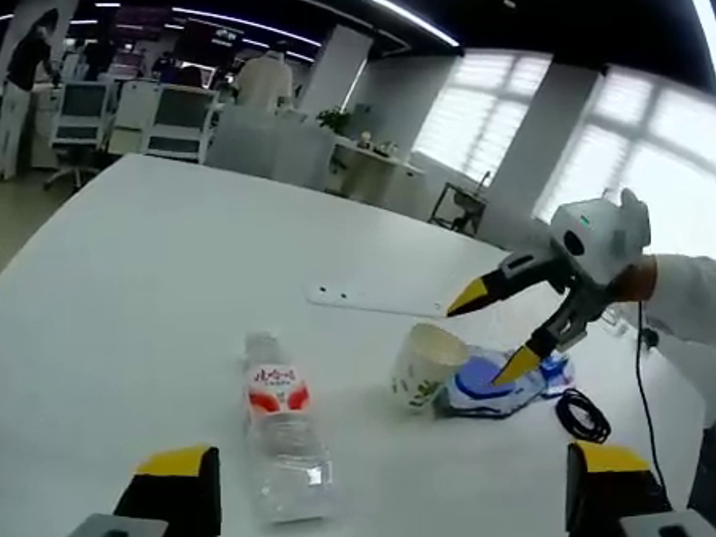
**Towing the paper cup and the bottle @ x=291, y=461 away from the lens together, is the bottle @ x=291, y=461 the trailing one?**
yes

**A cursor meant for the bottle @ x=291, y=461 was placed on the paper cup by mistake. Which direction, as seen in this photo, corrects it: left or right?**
left

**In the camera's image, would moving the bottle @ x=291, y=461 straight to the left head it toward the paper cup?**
no

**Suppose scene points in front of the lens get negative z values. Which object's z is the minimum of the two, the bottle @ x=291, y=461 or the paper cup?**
the paper cup

